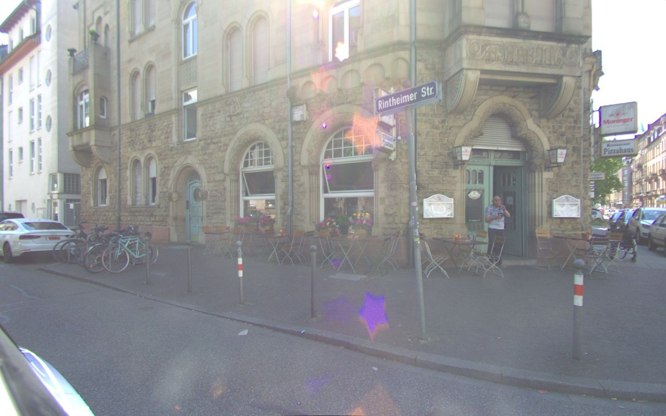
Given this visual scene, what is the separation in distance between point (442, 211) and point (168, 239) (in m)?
10.9

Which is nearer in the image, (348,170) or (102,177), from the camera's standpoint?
(348,170)

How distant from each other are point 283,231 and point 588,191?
8.43m

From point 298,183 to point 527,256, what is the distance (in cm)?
652

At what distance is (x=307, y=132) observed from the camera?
9.98 metres

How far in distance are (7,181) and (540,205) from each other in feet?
114

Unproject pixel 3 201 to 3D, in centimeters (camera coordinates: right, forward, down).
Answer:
(-2535, 2707, -38)

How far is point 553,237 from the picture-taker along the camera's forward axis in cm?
870

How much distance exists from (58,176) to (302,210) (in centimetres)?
1885

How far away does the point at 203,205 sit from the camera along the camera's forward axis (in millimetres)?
12741

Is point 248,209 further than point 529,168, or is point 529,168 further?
point 248,209

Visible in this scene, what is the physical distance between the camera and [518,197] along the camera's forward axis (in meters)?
9.33

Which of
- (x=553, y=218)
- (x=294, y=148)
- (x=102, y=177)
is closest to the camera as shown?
(x=553, y=218)

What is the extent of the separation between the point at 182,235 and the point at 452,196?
34.8 ft

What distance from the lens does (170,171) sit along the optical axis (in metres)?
14.0

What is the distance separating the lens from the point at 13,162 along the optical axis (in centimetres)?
2570

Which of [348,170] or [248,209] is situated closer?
[248,209]

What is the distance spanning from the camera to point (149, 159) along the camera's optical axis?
15.1 m

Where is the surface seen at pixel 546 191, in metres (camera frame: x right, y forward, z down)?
(5.50, 8.71, -0.37)

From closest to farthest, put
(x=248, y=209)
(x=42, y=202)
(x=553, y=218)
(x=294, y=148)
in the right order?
(x=553, y=218), (x=294, y=148), (x=248, y=209), (x=42, y=202)

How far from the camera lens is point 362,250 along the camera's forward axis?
8866 mm

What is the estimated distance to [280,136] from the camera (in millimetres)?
10511

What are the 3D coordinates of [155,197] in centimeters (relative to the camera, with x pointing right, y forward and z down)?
(-805, 1616, -45)
